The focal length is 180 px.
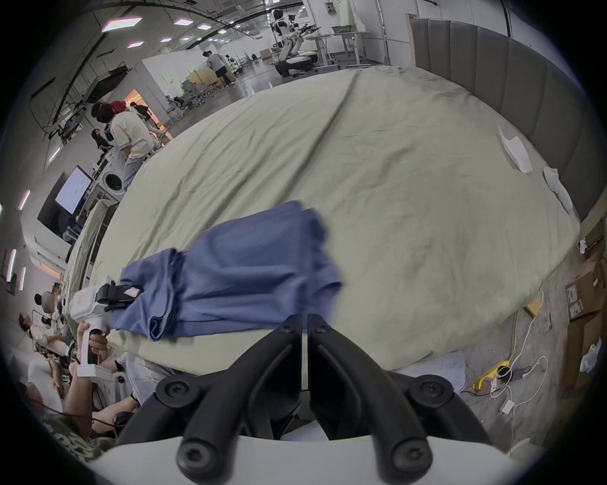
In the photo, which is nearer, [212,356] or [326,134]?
[212,356]

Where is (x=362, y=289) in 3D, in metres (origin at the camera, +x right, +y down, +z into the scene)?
(0.062, 0.048, 0.178)

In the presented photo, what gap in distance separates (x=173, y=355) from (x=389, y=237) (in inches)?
13.88

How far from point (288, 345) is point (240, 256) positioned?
6.19 inches

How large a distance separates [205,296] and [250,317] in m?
0.07

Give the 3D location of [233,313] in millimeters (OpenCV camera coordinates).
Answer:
(-84, 85, 195)

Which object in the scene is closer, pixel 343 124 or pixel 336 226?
pixel 336 226

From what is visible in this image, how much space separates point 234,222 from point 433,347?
0.958ft

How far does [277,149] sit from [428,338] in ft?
1.32

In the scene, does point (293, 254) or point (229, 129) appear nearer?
point (293, 254)

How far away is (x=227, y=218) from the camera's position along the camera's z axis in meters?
0.28

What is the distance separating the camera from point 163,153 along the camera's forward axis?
744 mm

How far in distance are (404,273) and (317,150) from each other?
0.26 meters

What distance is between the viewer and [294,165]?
301 mm

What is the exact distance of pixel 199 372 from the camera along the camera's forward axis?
0.17 metres

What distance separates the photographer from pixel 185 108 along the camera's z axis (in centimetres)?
400.1

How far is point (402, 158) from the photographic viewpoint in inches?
9.82

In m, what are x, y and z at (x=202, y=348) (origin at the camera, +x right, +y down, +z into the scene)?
(-0.137, 0.143, 0.192)

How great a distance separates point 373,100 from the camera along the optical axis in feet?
1.22

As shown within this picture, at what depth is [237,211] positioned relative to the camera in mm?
284

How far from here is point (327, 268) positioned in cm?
19.5

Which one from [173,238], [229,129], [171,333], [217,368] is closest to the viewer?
[217,368]

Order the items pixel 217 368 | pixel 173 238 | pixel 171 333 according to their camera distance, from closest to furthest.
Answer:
pixel 217 368, pixel 171 333, pixel 173 238
